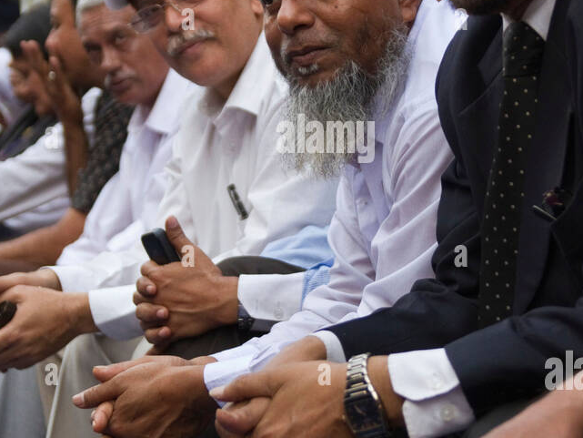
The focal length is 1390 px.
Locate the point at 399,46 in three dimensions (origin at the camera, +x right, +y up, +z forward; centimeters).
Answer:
(30, 48, 388)

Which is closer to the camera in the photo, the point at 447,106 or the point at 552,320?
the point at 552,320

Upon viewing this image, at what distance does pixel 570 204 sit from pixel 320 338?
65 centimetres

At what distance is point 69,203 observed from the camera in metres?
6.46

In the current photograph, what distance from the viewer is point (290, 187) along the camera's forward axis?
4.29 meters

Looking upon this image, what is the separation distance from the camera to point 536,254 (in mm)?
2670

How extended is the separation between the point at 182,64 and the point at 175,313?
3.89ft

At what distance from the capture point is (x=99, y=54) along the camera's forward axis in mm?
5638

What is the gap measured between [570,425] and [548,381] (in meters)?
0.23

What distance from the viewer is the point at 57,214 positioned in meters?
6.49

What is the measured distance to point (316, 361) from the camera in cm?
272

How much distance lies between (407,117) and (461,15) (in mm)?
483

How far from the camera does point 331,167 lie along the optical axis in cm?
379

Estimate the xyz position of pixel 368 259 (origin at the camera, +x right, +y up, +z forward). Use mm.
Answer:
(208, -108, 3743)

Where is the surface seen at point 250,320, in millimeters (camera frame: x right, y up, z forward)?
(-113, -281, 3853)

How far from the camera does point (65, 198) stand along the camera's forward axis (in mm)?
6414

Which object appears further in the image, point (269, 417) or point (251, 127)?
point (251, 127)

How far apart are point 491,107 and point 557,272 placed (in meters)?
0.44

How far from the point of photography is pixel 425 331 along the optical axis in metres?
2.98

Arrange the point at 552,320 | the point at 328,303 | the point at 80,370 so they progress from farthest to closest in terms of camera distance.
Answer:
the point at 80,370 → the point at 328,303 → the point at 552,320

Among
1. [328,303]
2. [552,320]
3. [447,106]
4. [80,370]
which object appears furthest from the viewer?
[80,370]

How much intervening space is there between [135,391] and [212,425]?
1.01ft

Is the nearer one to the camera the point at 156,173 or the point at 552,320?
the point at 552,320
